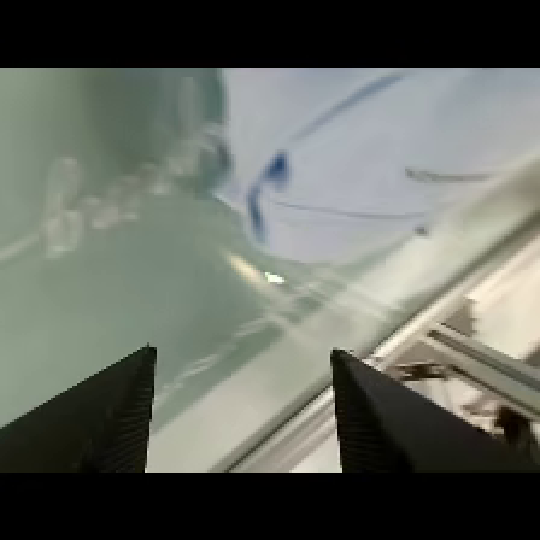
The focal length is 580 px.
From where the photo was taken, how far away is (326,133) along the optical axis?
31.0cm

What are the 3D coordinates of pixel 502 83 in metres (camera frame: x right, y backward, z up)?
(0.157, -0.363, 0.123)

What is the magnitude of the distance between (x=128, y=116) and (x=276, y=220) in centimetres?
9.5

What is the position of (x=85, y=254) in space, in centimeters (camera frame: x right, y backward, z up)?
(-7.6, -26.4, 1.1)

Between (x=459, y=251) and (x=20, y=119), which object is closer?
(x=20, y=119)

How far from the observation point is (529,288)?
1.460ft

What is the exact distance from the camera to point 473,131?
14.31 inches

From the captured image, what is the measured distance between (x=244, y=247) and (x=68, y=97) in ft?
0.369

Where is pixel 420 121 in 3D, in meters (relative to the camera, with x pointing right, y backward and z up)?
(0.099, -0.340, 0.093)

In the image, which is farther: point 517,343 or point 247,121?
point 517,343

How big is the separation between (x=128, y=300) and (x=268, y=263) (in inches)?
3.11

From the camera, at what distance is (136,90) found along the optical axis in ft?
0.835

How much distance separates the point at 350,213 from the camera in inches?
13.08

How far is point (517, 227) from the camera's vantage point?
1.354 feet

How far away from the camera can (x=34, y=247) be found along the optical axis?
25.2cm

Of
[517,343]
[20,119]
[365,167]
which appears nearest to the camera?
[20,119]

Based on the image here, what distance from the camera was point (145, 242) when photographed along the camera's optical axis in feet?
0.906

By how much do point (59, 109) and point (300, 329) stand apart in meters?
0.178

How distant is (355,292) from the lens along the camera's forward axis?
0.354 m

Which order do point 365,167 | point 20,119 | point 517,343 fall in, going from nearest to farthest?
point 20,119 → point 365,167 → point 517,343

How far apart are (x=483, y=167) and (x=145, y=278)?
235 millimetres

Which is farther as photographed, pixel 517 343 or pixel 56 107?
pixel 517 343

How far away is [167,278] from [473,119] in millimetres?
218
